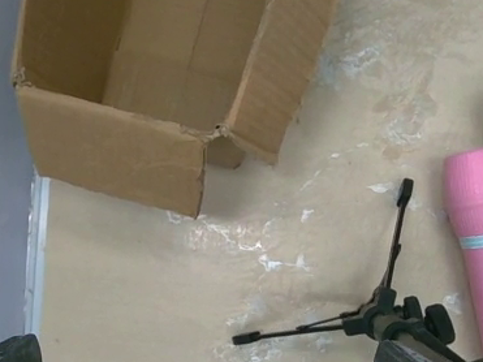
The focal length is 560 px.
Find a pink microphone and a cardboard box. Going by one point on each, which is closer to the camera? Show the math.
Pink microphone: pixel (477, 186), depth ≈ 39.2 cm
Cardboard box: pixel (175, 26), depth ≈ 45.5 cm
Comparison: 39.2 < 45.5
Answer: pink microphone
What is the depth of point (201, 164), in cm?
32.7
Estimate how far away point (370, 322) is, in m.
0.385
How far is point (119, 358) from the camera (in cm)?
47.2
